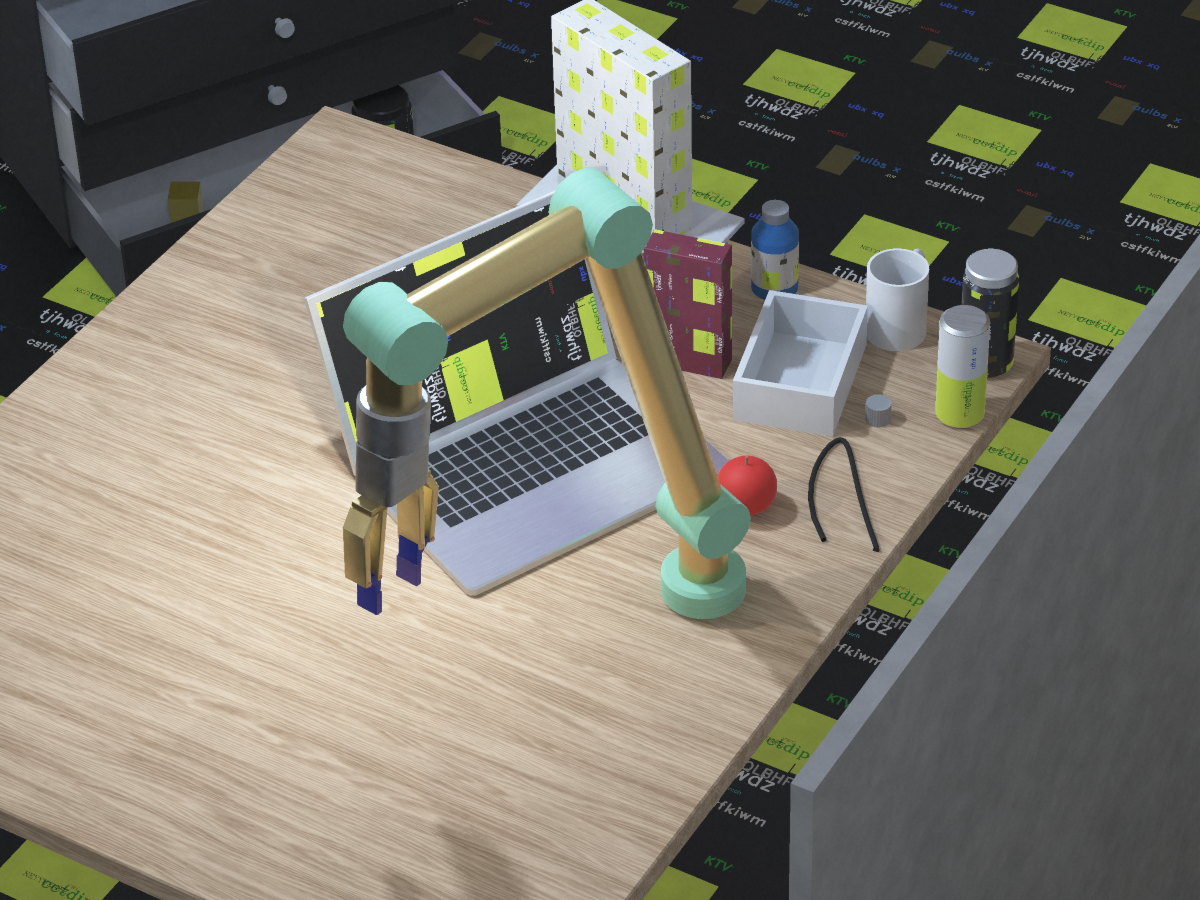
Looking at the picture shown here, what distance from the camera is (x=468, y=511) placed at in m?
3.727

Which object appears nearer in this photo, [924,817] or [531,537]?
[924,817]

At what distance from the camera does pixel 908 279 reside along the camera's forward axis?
155.26 inches

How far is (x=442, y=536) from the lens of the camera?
145.68 inches

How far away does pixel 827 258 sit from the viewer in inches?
202.30

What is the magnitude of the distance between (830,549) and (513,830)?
1.657ft

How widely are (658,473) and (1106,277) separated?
4.932 feet

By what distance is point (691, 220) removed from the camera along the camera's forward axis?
3.917 metres

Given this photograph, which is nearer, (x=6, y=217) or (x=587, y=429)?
(x=587, y=429)

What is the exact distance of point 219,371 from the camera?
154.83 inches

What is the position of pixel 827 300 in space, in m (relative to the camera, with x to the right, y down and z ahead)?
(0.250, -0.164, 3.914)

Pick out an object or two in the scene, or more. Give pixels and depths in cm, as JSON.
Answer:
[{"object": "cap", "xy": [878, 410], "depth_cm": 381.9}, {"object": "box", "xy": [694, 298], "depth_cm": 384.1}]

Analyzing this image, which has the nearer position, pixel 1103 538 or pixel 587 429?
pixel 1103 538

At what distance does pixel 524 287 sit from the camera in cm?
320.7

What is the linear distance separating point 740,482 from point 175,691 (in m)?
0.622

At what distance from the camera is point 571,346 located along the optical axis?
3882mm

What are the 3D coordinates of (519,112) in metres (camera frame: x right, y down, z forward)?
(-0.123, -0.515, 5.431)

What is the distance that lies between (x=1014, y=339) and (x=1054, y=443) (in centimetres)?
81.4
